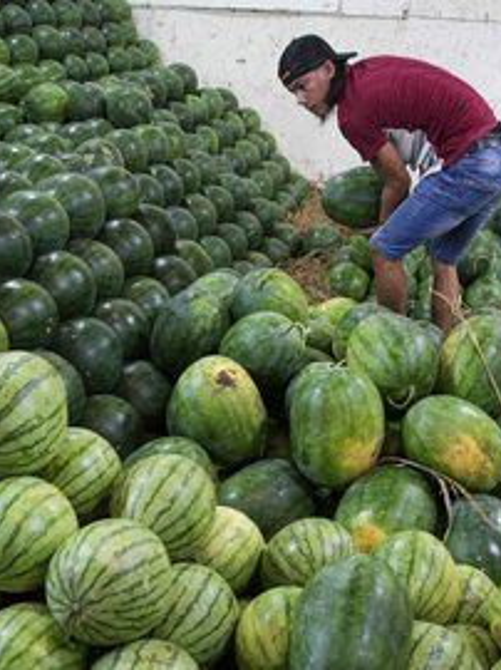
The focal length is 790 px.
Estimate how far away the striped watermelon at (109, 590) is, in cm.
147.5
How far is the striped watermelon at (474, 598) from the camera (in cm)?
182.8
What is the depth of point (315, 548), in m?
1.854
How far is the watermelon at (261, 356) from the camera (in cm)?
240.4
